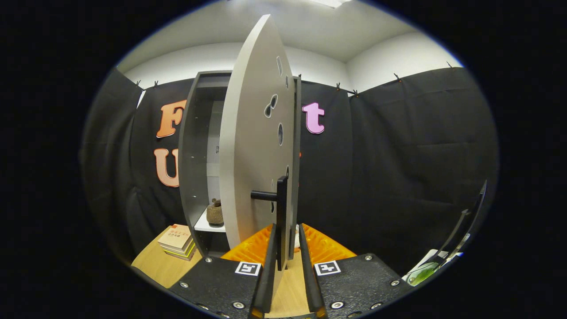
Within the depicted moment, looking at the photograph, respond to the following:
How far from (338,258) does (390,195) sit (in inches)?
37.02

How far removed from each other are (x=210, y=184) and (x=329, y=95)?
109.6 cm

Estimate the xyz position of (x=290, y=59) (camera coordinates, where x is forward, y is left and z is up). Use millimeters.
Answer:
(1141, -35, 1293)

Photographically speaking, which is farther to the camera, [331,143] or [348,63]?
[348,63]

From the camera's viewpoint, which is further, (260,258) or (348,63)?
(348,63)

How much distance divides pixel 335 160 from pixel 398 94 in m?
0.74

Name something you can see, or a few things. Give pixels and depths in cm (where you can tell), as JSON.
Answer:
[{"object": "grey shoe cabinet", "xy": [195, 146], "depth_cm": 44.3}, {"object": "black door handle", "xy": [281, 208], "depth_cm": 13.1}, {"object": "dark slanted stand", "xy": [465, 226]}, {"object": "wooden table", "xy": [155, 266]}, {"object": "white shelf", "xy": [208, 227], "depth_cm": 38.2}]

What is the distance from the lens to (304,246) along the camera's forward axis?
9.8 cm

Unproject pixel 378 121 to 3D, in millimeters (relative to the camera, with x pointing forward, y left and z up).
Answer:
(836, -637, 352)

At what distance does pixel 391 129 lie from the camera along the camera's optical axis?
29.23 inches

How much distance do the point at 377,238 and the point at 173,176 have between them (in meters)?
1.45

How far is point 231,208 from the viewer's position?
11.3 cm

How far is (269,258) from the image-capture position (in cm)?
8.2

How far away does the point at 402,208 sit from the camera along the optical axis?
65.5cm

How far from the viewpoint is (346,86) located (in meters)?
1.32

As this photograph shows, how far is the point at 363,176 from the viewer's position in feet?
3.17

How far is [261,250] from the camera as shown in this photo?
0.310 ft

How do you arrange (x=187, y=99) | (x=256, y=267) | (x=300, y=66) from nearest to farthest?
(x=256, y=267), (x=187, y=99), (x=300, y=66)
